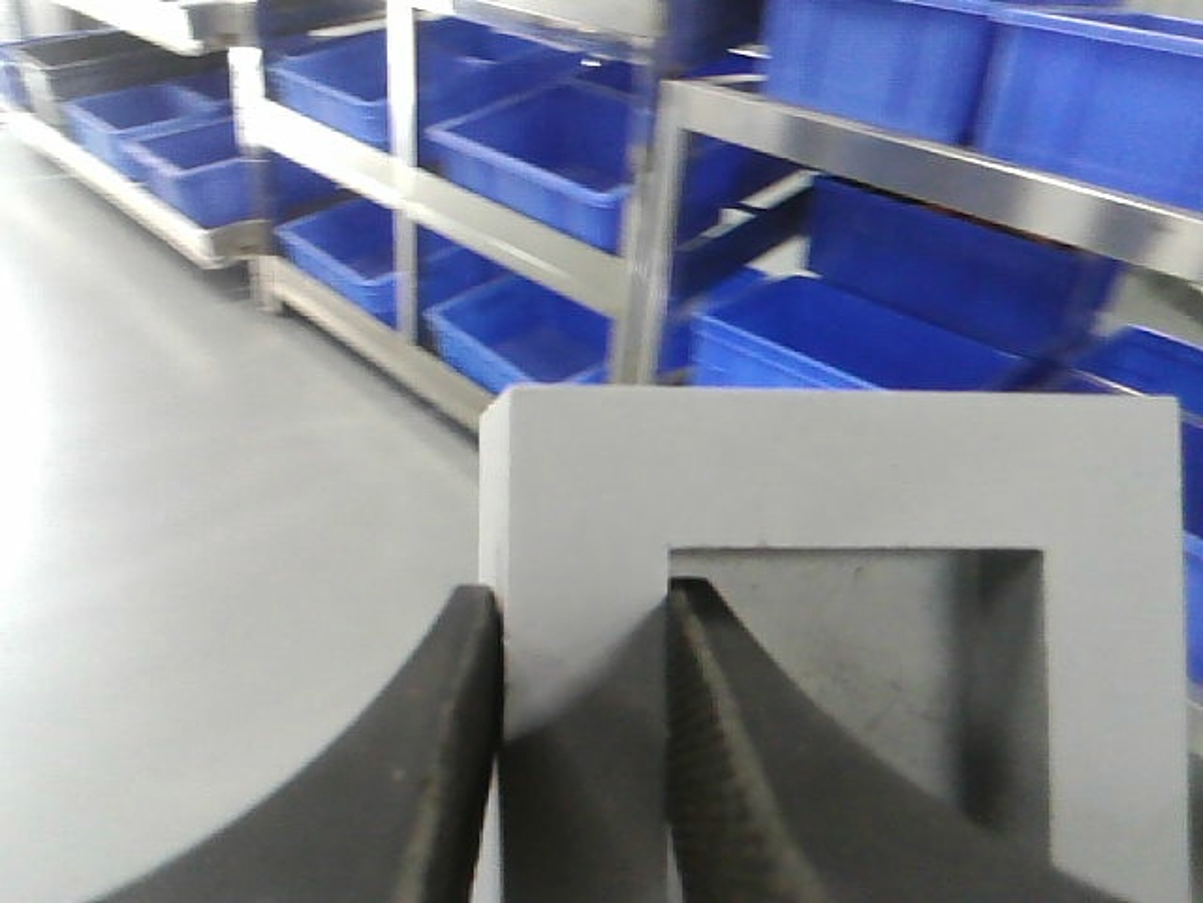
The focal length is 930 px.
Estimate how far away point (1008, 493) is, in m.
0.12
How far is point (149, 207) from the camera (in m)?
2.66
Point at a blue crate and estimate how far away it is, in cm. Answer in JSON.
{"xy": [1025, 296], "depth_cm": 140.3}
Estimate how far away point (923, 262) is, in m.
1.51
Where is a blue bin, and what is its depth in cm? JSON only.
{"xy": [1096, 95], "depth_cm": 97.4}
